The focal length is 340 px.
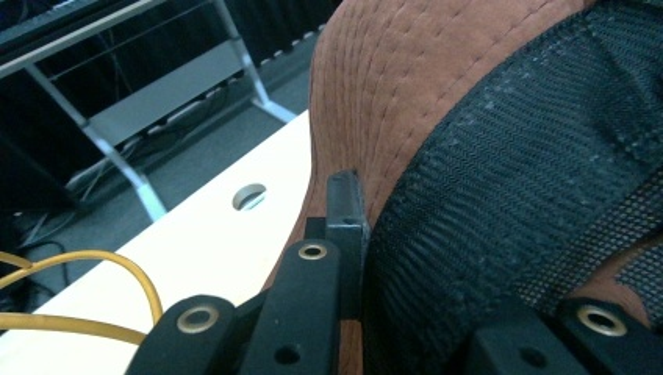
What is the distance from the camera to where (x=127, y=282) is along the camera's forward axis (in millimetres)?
410

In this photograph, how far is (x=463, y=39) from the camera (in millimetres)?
81

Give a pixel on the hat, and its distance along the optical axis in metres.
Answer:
[437,86], 0.083 metres

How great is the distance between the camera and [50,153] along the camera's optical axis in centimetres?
150.3

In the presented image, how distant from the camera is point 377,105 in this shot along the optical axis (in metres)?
0.097

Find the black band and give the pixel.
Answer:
[507,194]

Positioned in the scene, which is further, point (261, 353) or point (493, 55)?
point (493, 55)

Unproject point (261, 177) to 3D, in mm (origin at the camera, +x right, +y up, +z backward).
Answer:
(-99, 15, -481)

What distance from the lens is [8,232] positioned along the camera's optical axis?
1.521 meters

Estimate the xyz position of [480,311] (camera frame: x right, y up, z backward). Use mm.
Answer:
(25, -21, -57)

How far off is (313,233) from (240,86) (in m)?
2.158

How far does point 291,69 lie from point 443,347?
2.221 m

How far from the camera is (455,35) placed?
82 millimetres

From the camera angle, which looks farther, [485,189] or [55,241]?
[55,241]

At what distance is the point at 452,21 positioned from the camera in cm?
8.3

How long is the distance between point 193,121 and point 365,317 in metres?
2.134

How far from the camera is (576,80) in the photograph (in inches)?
2.54

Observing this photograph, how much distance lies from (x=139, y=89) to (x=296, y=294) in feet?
6.226

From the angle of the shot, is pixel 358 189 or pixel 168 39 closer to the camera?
pixel 358 189
